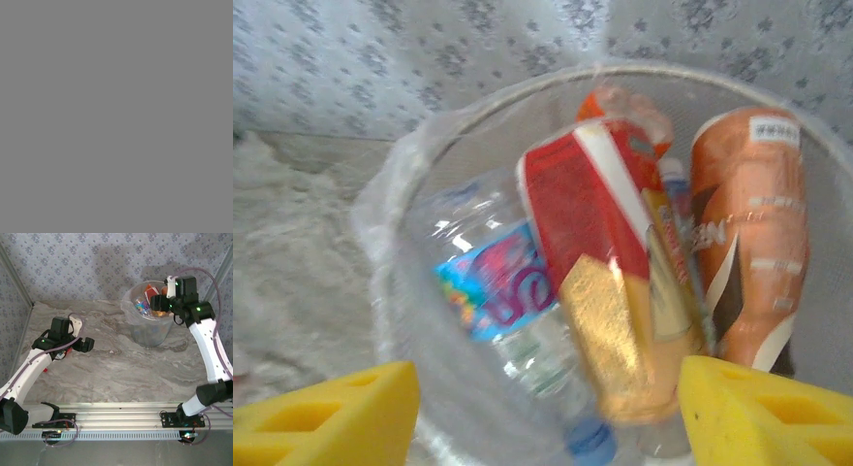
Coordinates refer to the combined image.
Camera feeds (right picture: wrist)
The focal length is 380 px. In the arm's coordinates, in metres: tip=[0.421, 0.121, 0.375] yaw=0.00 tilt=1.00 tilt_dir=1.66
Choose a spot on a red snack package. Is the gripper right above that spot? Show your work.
Red snack package: at (591, 194)
Where the gripper would land: (599, 444)
Error right in the picture ≈ 0.016 m (measured parallel to the ground, though from here the point appears left of the landing spot)
Error up in the picture ≈ 0.085 m
Picture right, in the arm's axes = (cos(yaw), sin(yaw)) = (cos(0.00), sin(0.00)) = (1.000, 0.000)
Picture up, in the arm's axes = (-sin(yaw), cos(yaw)) = (0.000, 1.000)
Move = error right * picture right + error up * picture up = 0.016 * (1.000, 0.000) + 0.085 * (0.000, 1.000) = (0.016, 0.085) m
Target = tip + move = (0.421, 0.121) + (0.016, 0.085) = (0.437, 0.206) m
Distance to move = sqrt(0.016^2 + 0.085^2) = 0.086 m
Lined up (within 0.02 m)? 0.086 >= 0.02, so no
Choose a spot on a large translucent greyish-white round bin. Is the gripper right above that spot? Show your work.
Large translucent greyish-white round bin: at (475, 117)
Where the gripper would land: (599, 444)
Error right in the picture ≈ -0.054 m
Error up in the picture ≈ 0.177 m
Picture right, in the arm's axes = (cos(yaw), sin(yaw)) = (cos(0.00), sin(0.00)) = (1.000, 0.000)
Picture up, in the arm's axes = (-sin(yaw), cos(yaw)) = (0.000, 1.000)
Move = error right * picture right + error up * picture up = -0.054 * (1.000, 0.000) + 0.177 * (0.000, 1.000) = (-0.054, 0.177) m
Target = tip + move = (0.421, 0.121) + (-0.054, 0.177) = (0.367, 0.298) m
Distance to move = sqrt((-0.054)^2 + 0.177^2) = 0.185 m
Lined up (within 0.02 m)? 0.185 >= 0.02, so no
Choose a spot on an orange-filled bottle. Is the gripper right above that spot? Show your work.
Orange-filled bottle: at (746, 223)
Where the gripper would land: (599, 444)
Error right in the picture ≈ 0.090 m
Error up in the picture ≈ 0.081 m
Picture right, in the arm's axes = (cos(yaw), sin(yaw)) = (cos(0.00), sin(0.00)) = (1.000, 0.000)
Picture up, in the arm's axes = (-sin(yaw), cos(yaw)) = (0.000, 1.000)
Move = error right * picture right + error up * picture up = 0.090 * (1.000, 0.000) + 0.081 * (0.000, 1.000) = (0.090, 0.081) m
Target = tip + move = (0.421, 0.121) + (0.090, 0.081) = (0.511, 0.202) m
Distance to move = sqrt(0.090^2 + 0.081^2) = 0.121 m
Lined up (within 0.02 m)? 0.121 >= 0.02, so no
